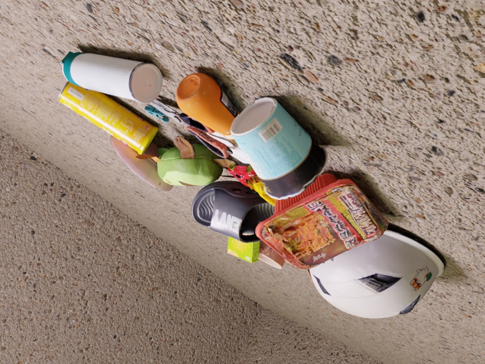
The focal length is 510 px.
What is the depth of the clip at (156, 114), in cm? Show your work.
Edges: (145, 106), (169, 120)
Actual size parallel to the image plane: about 5.6 cm
Size in pixels = sqrt((169 - 145)^2 + (120 - 106)^2) = 28 px
Distance from the camera = focal length * actual size / size in pixels = 510 * 5.6 / 28 = 102.0 cm
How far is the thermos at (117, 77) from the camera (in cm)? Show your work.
Edges: (62, 68), (162, 86)
Actual size parallel to the image plane: about 17.9 cm
Size in pixels = sqrt((162 - 62)^2 + (86 - 68)^2) = 102 px
Distance from the camera = focal length * actual size / size in pixels = 510 * 17.9 / 102 = 89.5 cm
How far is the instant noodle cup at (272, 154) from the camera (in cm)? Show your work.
Edges: (240, 112), (308, 185)
Actual size parallel to the image plane: about 14.5 cm
Size in pixels = sqrt((308 - 240)^2 + (185 - 112)^2) = 100 px
Distance from the camera = focal length * actual size / size in pixels = 510 * 14.5 / 100 = 74.0 cm
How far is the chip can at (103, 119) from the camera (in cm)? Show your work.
Edges: (65, 86), (151, 142)
Actual size parallel to the image plane: about 22.5 cm
Size in pixels = sqrt((151 - 65)^2 + (142 - 86)^2) = 103 px
Distance from the camera = focal length * actual size / size in pixels = 510 * 22.5 / 103 = 111.4 cm
